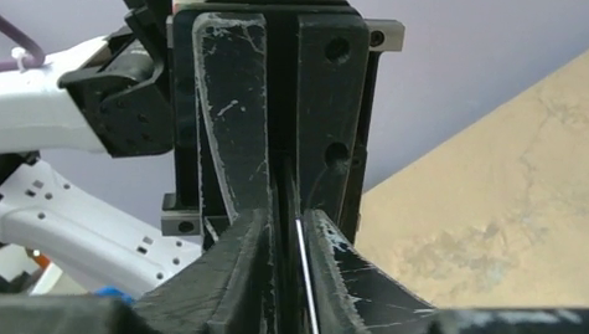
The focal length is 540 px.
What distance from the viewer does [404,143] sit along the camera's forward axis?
28.59 inches

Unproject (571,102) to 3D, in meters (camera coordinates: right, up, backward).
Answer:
(0.296, 0.069, -0.573)

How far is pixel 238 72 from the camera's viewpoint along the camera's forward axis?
0.510 feet

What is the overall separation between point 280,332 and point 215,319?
75 mm

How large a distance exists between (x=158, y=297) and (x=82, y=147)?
11.03 inches

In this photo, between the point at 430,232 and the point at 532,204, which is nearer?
the point at 532,204

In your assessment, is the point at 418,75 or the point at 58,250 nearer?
the point at 58,250

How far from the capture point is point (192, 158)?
197 millimetres

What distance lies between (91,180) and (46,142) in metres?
0.424

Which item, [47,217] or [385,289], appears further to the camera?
[47,217]

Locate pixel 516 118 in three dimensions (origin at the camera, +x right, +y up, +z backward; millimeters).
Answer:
(254, 56, -614)

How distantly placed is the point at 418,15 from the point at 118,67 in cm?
44.6

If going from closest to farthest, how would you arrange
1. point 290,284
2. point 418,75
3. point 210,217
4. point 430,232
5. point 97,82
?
point 290,284 < point 210,217 < point 97,82 < point 430,232 < point 418,75

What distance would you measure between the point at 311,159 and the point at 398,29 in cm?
5.7

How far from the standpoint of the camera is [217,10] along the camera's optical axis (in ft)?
0.534

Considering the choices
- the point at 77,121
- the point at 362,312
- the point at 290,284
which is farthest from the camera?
the point at 77,121

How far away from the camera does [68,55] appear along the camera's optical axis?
1.098ft

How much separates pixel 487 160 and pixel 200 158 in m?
0.488

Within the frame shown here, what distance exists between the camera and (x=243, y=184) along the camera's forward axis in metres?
0.161

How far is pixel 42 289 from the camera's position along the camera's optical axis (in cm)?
119.5

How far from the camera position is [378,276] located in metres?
0.096

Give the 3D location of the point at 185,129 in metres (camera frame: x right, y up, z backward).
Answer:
(-0.038, 0.013, -0.185)

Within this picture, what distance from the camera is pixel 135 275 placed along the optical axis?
444 millimetres
